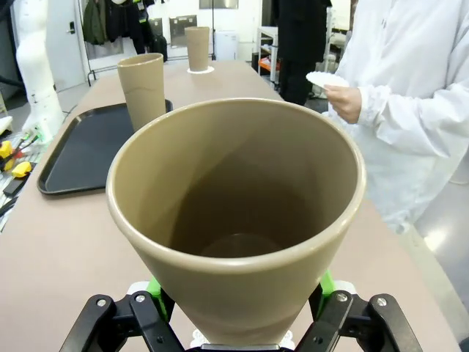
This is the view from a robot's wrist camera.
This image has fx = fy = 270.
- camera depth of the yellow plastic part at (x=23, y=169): 0.625 m
